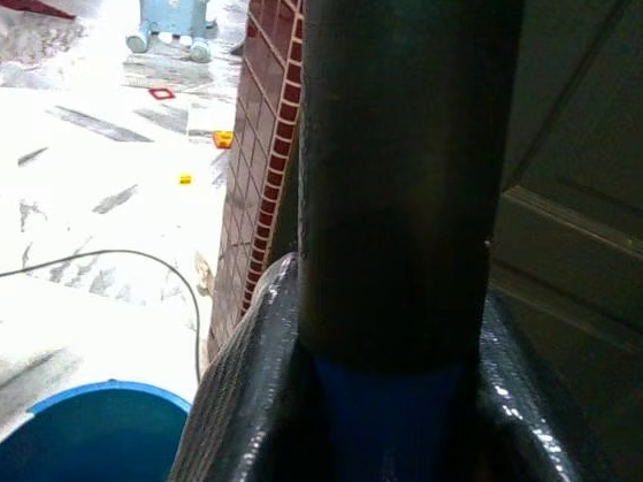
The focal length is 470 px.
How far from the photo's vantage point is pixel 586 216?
44.5cm

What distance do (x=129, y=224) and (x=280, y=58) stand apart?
0.864m

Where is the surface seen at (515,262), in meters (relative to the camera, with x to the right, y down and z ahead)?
(0.211, 0.024, 0.504)

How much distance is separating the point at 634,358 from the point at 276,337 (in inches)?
22.76

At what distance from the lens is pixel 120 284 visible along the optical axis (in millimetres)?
1039

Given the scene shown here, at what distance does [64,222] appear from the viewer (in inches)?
44.68

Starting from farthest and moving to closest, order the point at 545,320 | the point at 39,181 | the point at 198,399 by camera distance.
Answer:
the point at 39,181 > the point at 545,320 > the point at 198,399

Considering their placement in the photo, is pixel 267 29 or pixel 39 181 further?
pixel 39 181

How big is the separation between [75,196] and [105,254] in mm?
230

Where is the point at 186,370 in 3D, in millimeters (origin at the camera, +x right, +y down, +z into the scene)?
(-264, 255, 927)

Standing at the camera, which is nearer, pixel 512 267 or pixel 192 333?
pixel 512 267

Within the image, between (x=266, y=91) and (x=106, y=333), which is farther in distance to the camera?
(x=106, y=333)

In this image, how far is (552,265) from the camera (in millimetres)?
487

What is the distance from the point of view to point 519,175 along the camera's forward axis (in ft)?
1.477

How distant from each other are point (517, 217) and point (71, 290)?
2.983 ft

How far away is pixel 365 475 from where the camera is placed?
2.51 inches

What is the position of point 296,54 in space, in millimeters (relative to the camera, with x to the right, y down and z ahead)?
(-22, -165, 413)

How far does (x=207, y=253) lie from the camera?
1065 mm

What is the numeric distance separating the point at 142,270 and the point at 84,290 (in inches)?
4.88

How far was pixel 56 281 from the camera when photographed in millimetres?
1011

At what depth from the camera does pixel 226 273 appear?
755mm

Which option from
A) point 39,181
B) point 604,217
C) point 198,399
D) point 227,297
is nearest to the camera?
point 198,399

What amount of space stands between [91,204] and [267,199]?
86.1 cm
